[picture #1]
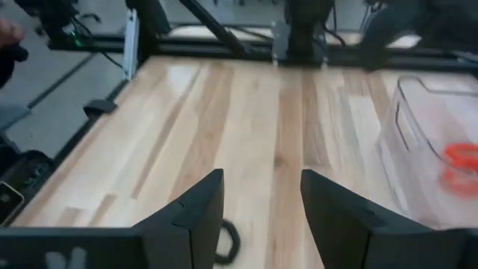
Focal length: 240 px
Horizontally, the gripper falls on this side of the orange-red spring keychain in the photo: left
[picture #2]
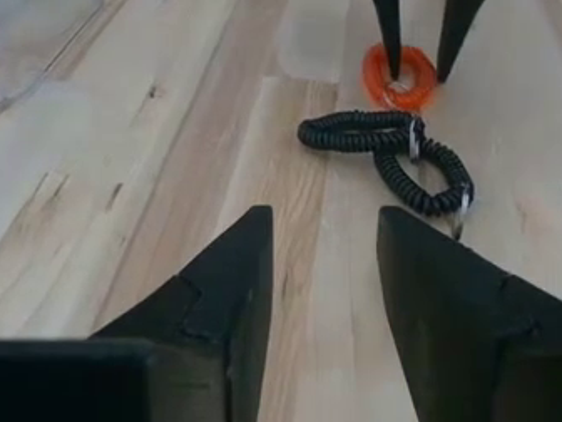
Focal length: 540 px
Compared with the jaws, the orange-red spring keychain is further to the right in the image.
